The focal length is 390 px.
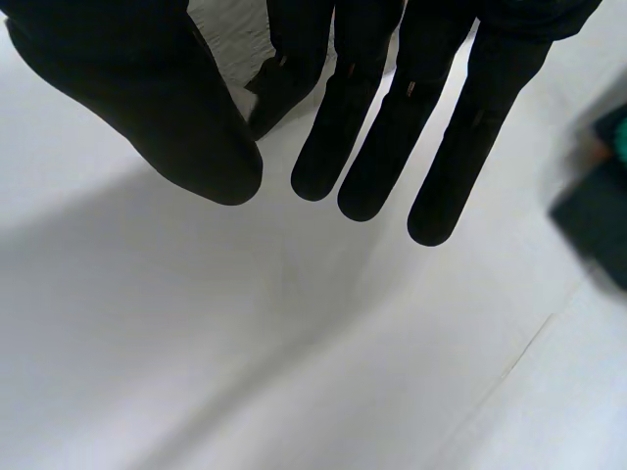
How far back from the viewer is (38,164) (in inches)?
6.72

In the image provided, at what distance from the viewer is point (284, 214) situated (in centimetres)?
19.9

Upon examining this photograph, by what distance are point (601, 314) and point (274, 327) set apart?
218mm

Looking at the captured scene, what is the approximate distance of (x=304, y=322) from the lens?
194mm

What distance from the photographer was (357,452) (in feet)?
0.63

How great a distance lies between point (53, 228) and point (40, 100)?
0.06m

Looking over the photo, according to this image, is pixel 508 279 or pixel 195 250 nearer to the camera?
pixel 195 250

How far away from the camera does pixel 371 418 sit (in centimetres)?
19.8

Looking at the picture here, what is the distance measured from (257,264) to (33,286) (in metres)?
0.10

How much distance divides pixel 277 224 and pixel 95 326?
0.10m

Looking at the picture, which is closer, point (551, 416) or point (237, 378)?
point (237, 378)

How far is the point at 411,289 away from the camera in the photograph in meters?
0.21

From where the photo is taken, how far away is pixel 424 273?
21.8 cm

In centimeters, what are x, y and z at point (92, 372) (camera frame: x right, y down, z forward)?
(-9.5, 6.1, 16.7)

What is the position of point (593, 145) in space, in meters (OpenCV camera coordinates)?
(0.211, -0.065, 0.285)

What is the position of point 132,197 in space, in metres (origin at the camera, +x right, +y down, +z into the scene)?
(-0.083, -0.016, 0.181)

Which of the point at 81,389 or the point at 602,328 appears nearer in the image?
the point at 81,389

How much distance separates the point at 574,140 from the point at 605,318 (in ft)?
0.42

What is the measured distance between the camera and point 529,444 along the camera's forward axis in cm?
22.4

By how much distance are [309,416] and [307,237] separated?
0.09 metres

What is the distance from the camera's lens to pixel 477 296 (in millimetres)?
226
